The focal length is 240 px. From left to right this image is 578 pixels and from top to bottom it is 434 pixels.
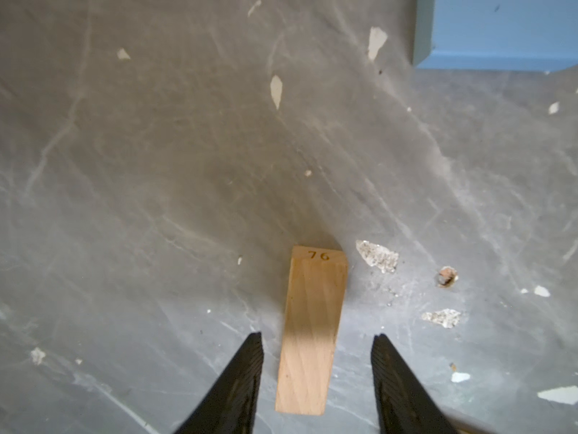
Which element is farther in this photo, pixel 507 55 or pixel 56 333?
pixel 56 333

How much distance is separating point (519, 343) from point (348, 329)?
0.310ft

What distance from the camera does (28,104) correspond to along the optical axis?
10.9cm

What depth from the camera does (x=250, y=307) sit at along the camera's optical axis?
0.125 m

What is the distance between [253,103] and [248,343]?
0.287 feet

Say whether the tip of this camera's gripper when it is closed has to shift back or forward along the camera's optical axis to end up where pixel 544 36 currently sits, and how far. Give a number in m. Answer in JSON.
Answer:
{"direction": "back", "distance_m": 0.021}

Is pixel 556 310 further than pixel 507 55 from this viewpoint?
Yes

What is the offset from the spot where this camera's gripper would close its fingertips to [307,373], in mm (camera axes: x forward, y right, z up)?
(16, -1, -18)

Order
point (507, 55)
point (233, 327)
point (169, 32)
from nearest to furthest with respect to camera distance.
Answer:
point (507, 55) → point (169, 32) → point (233, 327)

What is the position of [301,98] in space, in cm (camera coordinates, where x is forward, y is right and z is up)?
(10.0, 0.6, 4.6)

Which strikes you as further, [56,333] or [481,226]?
[56,333]

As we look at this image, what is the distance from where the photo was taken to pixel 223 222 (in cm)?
11.5

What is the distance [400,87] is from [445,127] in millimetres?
26

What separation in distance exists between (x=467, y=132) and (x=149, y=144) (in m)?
0.138

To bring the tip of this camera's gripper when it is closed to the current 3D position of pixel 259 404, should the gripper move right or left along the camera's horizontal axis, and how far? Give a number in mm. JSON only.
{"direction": "left", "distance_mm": 25}

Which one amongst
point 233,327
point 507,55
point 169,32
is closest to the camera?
point 507,55

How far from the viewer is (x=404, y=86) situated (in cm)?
9.6

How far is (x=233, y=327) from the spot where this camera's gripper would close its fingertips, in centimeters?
5.0

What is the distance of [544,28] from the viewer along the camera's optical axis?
75 mm

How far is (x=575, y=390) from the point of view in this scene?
0.412 feet

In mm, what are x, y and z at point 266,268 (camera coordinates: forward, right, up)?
(120, -10, -23)

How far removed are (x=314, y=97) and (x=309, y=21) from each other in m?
0.026

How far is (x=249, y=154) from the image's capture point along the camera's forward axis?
10.7cm

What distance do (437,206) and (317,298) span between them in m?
0.068

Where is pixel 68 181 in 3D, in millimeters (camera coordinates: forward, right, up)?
(116, -95, 15)

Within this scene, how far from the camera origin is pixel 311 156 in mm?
105

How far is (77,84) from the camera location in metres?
0.105
